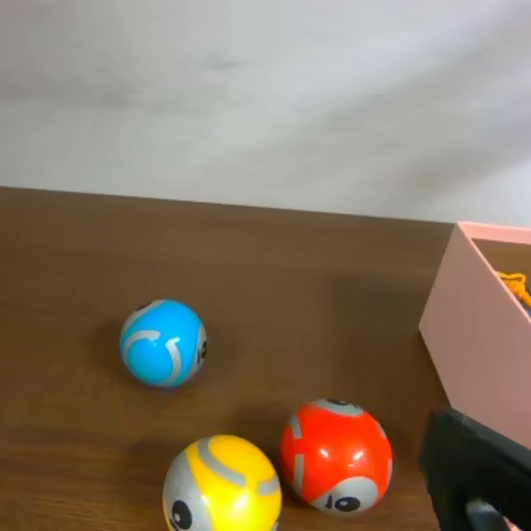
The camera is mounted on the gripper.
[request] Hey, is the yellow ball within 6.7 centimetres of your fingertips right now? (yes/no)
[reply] no
